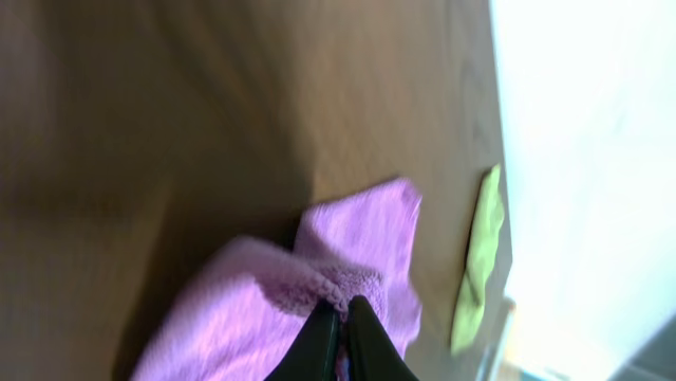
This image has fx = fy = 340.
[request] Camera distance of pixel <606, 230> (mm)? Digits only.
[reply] 679
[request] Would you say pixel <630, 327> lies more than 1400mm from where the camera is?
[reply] no
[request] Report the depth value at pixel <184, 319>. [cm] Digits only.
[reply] 14.2
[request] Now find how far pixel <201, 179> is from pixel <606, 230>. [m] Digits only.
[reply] 0.800
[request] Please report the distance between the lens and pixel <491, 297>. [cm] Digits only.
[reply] 81.9
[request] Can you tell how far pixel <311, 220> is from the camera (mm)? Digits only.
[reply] 205
